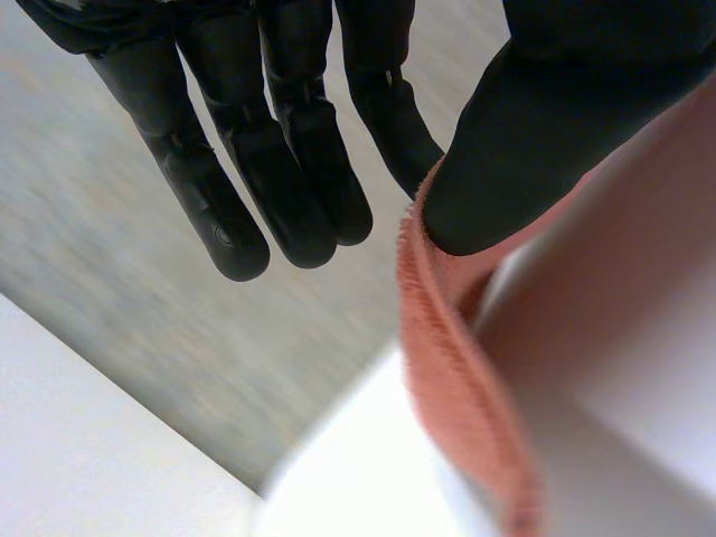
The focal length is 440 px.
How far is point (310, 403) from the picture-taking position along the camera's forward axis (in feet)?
2.023

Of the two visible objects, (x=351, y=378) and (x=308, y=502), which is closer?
(x=308, y=502)

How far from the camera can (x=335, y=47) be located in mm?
567

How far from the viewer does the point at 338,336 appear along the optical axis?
0.611m

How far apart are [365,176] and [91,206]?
1.158 ft

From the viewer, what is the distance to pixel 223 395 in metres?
0.600

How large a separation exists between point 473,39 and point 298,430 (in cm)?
59.0

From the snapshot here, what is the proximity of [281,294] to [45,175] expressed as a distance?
328 mm

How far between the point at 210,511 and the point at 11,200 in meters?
0.452

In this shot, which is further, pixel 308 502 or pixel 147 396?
pixel 147 396

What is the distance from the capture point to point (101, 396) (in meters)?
0.527

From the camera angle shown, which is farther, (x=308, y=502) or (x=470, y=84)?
(x=470, y=84)

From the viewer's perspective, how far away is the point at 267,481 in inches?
24.15

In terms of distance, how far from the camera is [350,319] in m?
0.610

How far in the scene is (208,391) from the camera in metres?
0.598

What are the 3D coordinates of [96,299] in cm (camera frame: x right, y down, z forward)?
(-34.0, 3.5, 56.6)

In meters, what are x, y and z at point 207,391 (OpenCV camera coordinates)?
(-0.207, 0.162, 0.597)

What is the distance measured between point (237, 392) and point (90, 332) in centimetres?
20.6

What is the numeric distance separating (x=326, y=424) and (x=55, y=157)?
486 mm

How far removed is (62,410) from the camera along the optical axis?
46.7 cm

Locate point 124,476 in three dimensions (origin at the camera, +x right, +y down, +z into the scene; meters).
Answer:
(-0.247, 0.215, 0.459)
